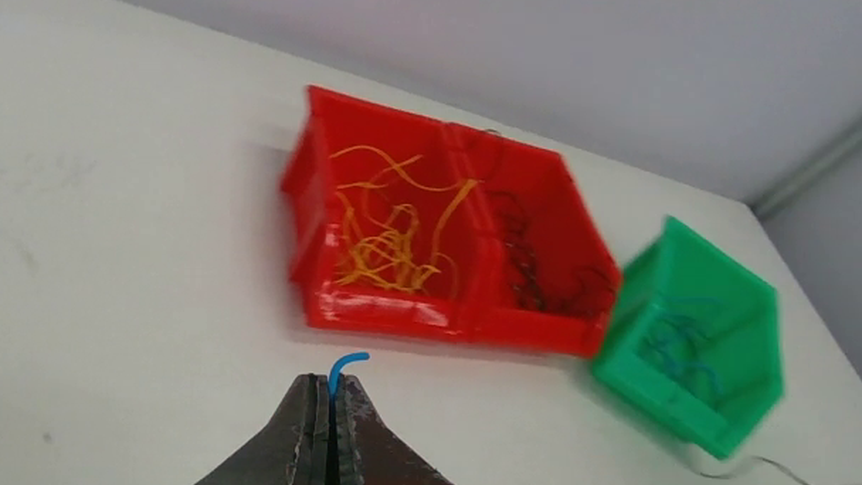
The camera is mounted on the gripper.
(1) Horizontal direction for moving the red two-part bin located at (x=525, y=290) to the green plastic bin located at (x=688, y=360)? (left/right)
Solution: right
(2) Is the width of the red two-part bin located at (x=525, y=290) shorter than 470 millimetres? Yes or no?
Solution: yes
